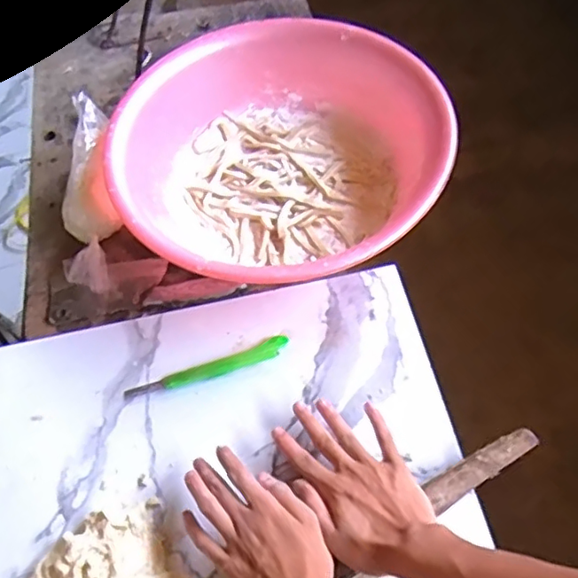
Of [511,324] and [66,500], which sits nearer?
[66,500]

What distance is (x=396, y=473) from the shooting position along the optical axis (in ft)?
1.82

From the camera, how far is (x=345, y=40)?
2.651 ft

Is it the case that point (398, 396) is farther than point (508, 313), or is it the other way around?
point (508, 313)

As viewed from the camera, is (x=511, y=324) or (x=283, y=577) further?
(x=511, y=324)

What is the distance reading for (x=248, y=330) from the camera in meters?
0.70

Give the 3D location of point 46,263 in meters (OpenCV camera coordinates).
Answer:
(-0.321, -0.033, 0.784)

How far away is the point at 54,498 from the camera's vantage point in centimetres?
61.4

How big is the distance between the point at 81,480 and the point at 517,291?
63.82 inches

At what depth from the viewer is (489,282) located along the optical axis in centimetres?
193.7

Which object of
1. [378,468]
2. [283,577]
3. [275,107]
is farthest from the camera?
[275,107]

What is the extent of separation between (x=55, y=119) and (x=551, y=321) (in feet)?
5.12

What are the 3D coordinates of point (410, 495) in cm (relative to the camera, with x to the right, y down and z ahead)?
(11.1, 18.8, 53.9)

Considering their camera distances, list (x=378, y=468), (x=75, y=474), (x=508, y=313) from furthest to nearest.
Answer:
(x=508, y=313) → (x=75, y=474) → (x=378, y=468)

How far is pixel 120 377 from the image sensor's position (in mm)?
673

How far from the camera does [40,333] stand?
72.6cm

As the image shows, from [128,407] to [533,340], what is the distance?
5.101 ft

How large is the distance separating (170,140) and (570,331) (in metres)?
1.50

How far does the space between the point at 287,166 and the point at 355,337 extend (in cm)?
27.4

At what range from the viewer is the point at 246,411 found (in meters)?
0.64

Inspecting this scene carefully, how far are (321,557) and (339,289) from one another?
313 millimetres

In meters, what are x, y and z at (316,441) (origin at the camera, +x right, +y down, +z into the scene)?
(0.027, 0.153, 0.592)

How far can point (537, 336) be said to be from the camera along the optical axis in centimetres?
187.8
